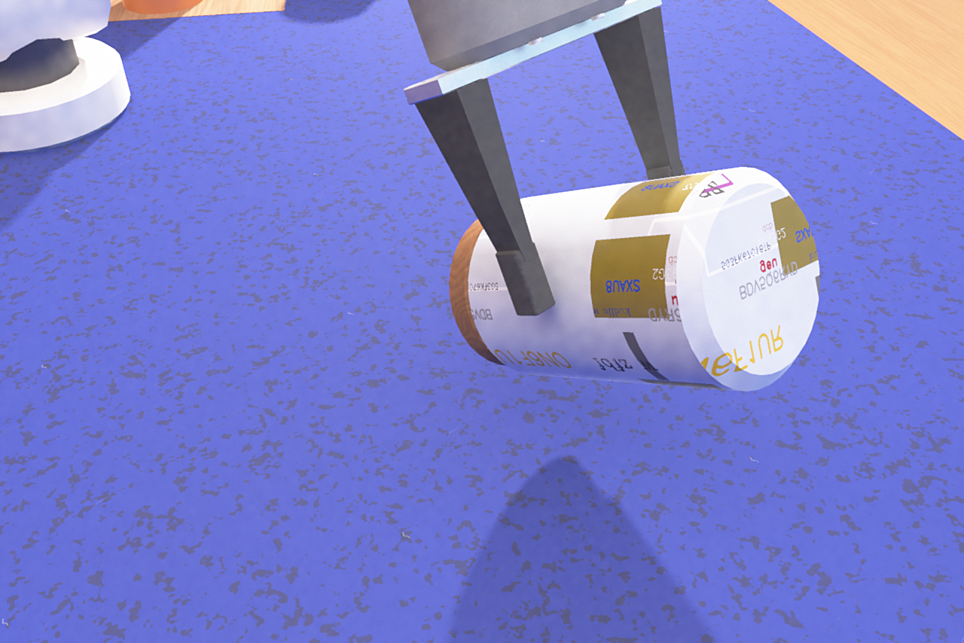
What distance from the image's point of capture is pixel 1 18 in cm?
63.8

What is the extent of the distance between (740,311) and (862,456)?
0.484 feet

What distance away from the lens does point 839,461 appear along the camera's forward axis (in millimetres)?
433

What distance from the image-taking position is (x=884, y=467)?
42.9 cm

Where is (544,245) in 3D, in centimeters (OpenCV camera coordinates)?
(2.4, -2.9, 37.4)

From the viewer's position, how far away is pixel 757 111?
0.71 metres

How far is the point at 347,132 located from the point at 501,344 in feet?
1.12

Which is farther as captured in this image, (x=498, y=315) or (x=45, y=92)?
(x=45, y=92)

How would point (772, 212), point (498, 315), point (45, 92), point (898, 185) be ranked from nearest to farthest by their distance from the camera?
point (772, 212), point (498, 315), point (898, 185), point (45, 92)

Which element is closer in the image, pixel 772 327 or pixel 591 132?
pixel 772 327

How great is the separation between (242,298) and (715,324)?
0.997ft

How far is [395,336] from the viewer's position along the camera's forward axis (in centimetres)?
51.1

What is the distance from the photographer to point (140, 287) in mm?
552

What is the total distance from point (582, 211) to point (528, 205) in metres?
0.04

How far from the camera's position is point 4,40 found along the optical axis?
0.65m

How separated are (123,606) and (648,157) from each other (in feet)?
0.91

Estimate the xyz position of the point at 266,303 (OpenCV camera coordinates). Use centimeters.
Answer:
(-11.9, -1.0, 53.7)

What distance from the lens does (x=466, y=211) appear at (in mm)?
608

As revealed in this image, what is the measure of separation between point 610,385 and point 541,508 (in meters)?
0.09

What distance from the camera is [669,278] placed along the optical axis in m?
0.32

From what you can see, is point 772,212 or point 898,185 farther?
point 898,185

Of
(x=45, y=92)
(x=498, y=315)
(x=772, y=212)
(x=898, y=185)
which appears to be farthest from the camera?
(x=45, y=92)

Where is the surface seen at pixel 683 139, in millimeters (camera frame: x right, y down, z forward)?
(139, -126, 674)
